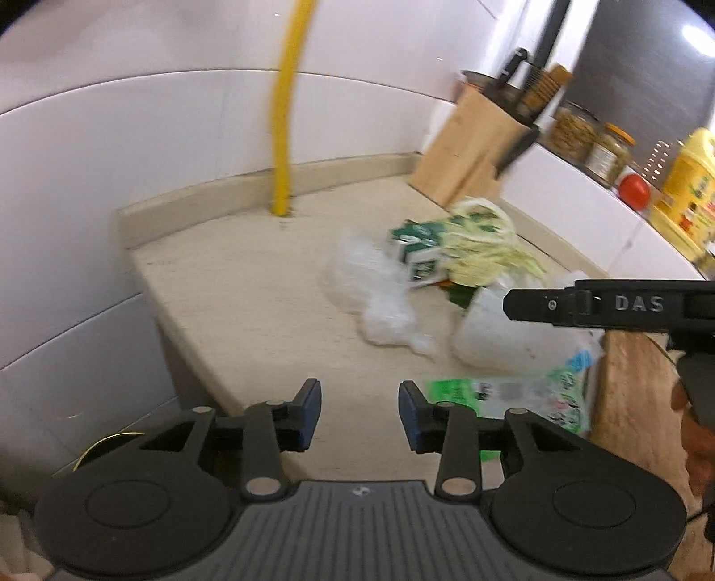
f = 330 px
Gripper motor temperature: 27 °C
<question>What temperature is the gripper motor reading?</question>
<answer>27 °C</answer>
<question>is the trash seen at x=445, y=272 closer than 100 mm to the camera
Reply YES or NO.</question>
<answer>NO</answer>
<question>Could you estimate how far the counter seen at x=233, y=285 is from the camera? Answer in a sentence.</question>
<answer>That's 281 mm.</answer>
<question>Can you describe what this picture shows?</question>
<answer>A black gripper faces a light kitchen counter with crumpled clear plastic, green and white packaging, something pale green, a wooden knife block, jars and a yellow container.</answer>
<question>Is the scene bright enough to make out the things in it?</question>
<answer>Yes, the scene is well lit and most things are easy to make out.</answer>
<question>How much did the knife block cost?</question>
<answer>Can't tell from the photo.</answer>
